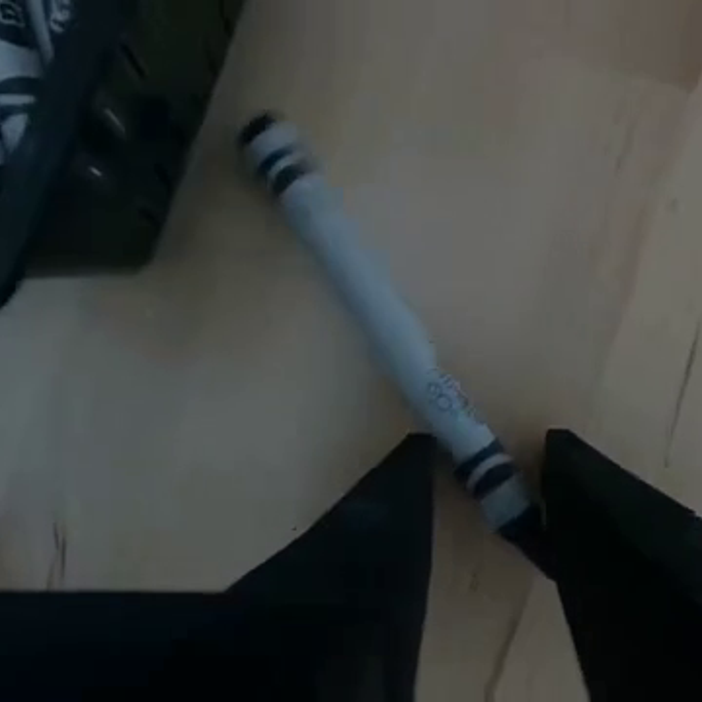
The range from the camera to the grey-white crayon at (488, 474) is 9.8 centimetres.
The lateral offset of the grey-white crayon at (488, 474) from the gripper fingertips is 0.1 centimetres left.
